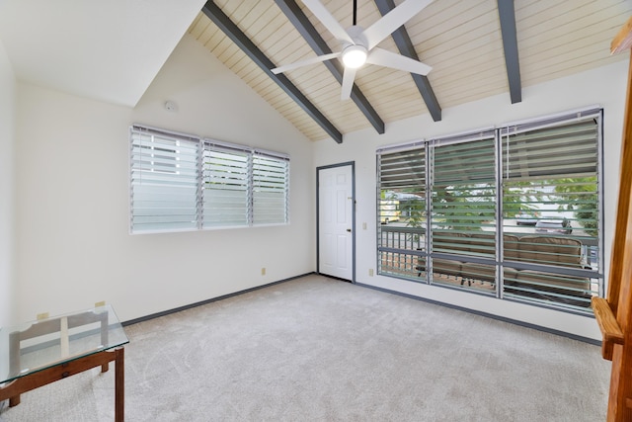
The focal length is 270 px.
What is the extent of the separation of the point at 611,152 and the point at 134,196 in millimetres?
4790

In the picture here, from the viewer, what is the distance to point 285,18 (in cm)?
290

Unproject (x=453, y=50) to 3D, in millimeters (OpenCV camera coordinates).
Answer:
(1423, -1653, 2805)

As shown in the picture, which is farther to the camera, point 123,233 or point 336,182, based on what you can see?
point 336,182

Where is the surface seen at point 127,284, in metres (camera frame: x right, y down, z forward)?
(-2.09, 0.81, 3.01)

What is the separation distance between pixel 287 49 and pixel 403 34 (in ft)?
4.44

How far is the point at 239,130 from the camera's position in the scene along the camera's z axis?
4.02 m

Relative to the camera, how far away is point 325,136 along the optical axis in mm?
4898

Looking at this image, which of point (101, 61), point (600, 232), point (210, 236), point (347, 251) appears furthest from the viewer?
point (347, 251)

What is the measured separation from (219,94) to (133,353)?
127 inches

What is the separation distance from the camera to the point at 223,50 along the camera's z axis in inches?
144

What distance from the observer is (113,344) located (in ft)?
5.59

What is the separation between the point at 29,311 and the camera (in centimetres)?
248

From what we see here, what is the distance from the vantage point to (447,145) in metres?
3.55

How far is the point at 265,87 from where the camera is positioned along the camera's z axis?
13.5ft

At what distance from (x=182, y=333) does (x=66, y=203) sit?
67.4 inches

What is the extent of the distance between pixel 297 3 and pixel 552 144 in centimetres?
297

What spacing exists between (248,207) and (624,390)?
388 centimetres

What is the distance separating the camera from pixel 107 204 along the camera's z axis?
9.45 ft

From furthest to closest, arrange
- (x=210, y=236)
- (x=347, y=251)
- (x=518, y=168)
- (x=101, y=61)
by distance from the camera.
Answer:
1. (x=347, y=251)
2. (x=210, y=236)
3. (x=518, y=168)
4. (x=101, y=61)

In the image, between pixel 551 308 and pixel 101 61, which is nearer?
pixel 101 61

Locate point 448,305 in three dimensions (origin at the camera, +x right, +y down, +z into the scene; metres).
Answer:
(1.73, 1.23, 3.53)
